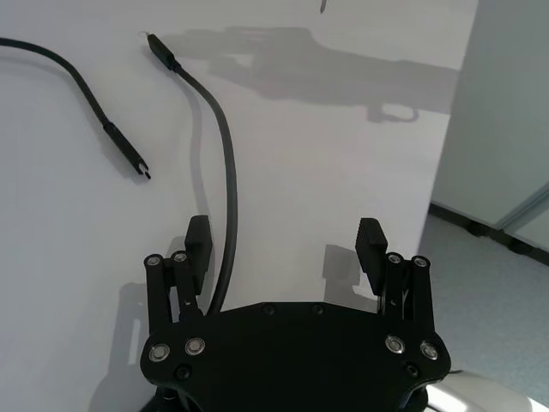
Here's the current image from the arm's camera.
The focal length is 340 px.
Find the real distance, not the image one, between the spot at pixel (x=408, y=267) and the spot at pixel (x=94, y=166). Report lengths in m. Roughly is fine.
0.16m
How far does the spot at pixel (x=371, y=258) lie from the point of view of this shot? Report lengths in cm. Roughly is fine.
15cm
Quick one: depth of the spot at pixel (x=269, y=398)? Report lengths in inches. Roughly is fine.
3in
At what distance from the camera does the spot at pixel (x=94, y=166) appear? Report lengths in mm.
179mm
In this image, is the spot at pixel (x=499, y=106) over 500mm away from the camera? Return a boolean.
true
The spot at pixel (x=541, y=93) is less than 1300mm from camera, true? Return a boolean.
true
